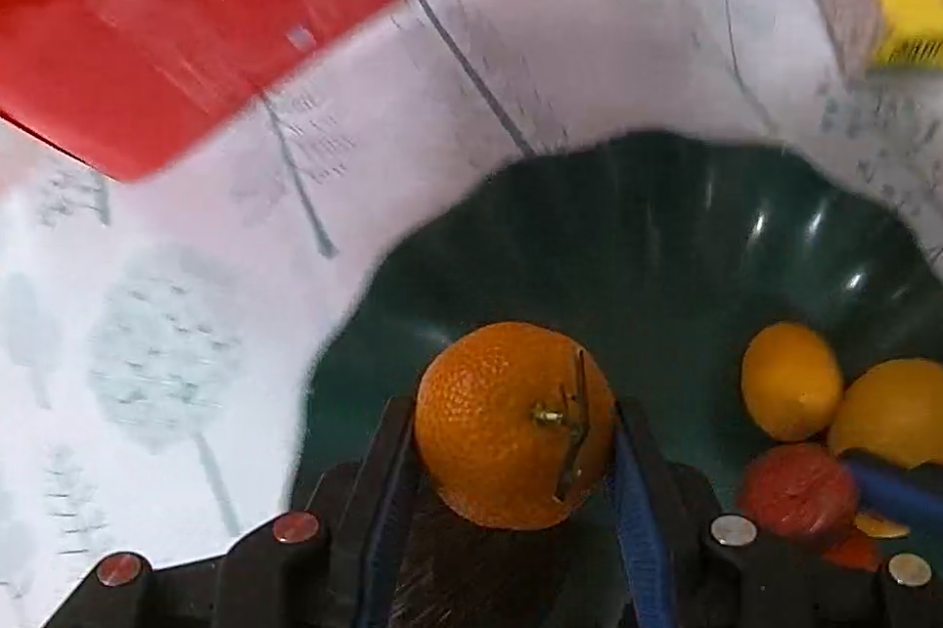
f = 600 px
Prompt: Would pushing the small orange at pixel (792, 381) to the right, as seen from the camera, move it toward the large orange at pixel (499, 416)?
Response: no

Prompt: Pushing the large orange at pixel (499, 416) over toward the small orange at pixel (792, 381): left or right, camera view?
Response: right

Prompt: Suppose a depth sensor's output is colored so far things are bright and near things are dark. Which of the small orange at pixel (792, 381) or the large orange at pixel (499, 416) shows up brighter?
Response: the small orange

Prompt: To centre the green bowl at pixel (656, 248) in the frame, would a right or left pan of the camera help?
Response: right

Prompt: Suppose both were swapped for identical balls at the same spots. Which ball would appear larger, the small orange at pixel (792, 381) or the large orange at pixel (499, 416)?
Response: the large orange

